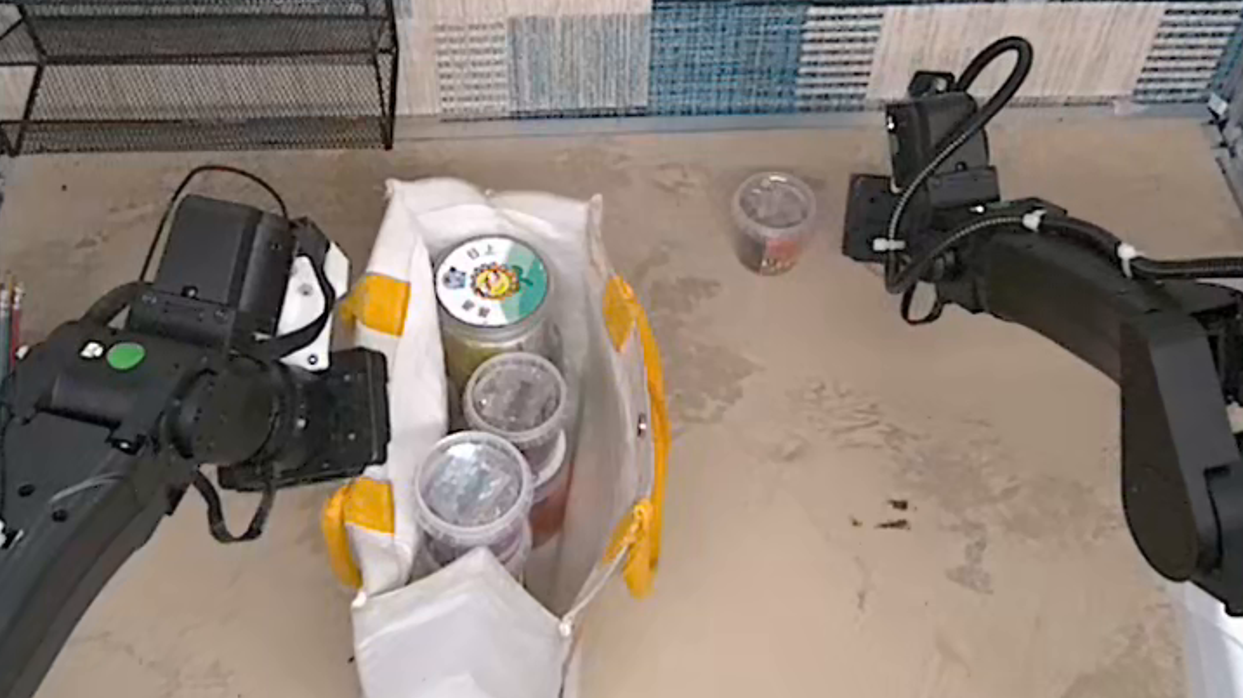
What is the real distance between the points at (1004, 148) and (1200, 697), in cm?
65.2
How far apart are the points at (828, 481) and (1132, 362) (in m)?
0.394
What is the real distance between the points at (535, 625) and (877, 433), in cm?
42.4
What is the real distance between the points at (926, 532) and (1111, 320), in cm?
34.3
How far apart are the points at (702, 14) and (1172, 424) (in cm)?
66.8
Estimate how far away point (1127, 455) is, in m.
0.643
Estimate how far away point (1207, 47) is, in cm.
122.1
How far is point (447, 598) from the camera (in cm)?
74.9
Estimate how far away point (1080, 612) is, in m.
0.930
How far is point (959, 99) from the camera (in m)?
0.871
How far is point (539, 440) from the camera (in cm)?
85.6
